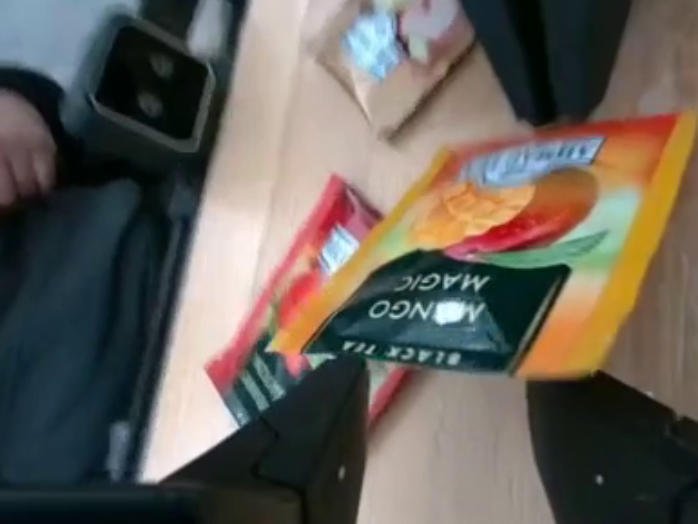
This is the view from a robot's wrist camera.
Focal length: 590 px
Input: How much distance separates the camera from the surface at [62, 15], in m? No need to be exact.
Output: 1.86 meters.
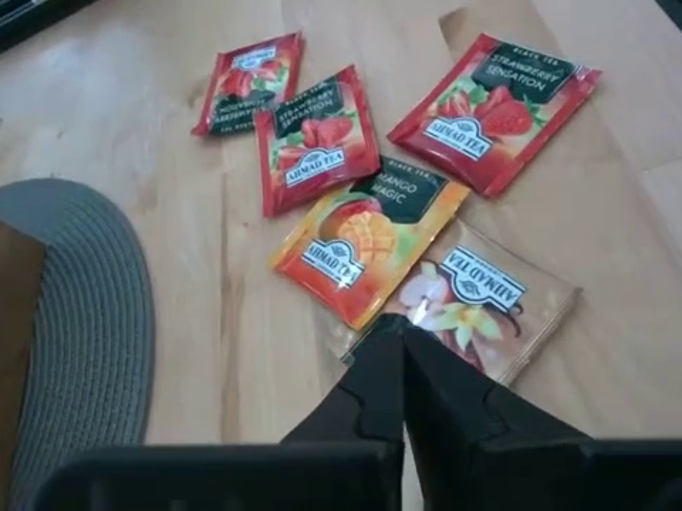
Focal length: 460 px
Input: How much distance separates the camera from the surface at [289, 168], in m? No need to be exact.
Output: 0.24 meters.
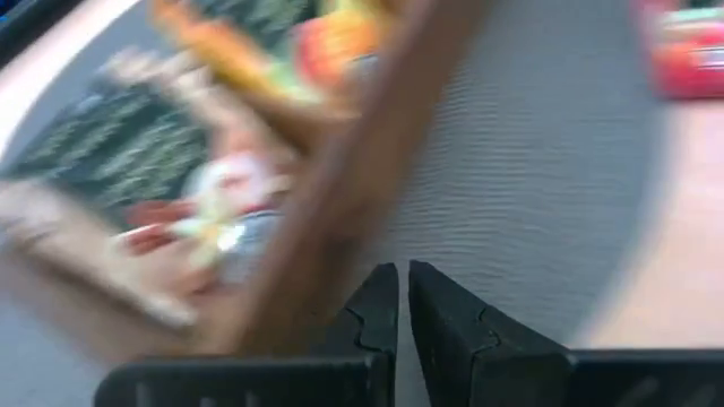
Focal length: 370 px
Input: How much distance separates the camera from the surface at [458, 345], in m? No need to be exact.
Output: 0.06 meters.
